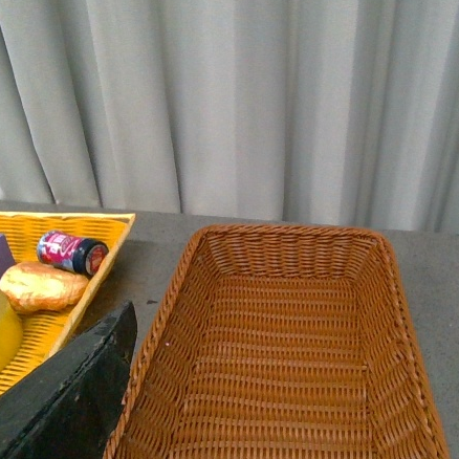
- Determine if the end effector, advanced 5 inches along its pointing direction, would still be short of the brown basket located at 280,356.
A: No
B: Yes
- B
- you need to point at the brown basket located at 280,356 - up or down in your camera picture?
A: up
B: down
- B
